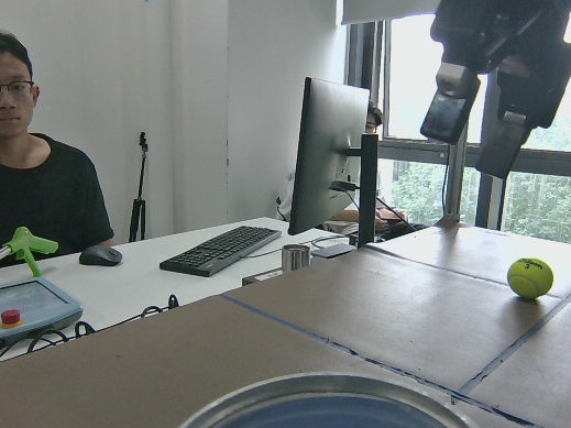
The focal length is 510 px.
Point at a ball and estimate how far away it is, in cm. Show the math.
Pixel: (529, 276)
Edges: (530, 258), (530, 298)
Span in the image = 298 − 258 = 40 px
Actual span ≈ 6.4 cm
Distance = focal length × actual span ÷ span in the image = 510 × 6.4 ÷ 40 = 81.6 cm
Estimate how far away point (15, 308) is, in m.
0.92
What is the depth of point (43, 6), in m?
2.33
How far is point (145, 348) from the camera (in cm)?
62.8
